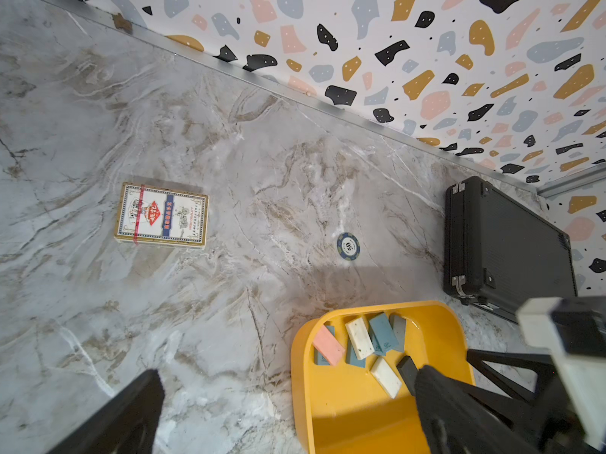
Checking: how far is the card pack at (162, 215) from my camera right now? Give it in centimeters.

approximately 26.9 cm

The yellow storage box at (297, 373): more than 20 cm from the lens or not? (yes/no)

yes

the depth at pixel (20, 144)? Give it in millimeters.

approximately 245 mm

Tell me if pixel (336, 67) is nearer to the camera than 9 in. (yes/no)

no

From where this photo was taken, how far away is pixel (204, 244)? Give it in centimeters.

approximately 28.2 cm

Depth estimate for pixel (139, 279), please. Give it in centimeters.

approximately 25.9 cm

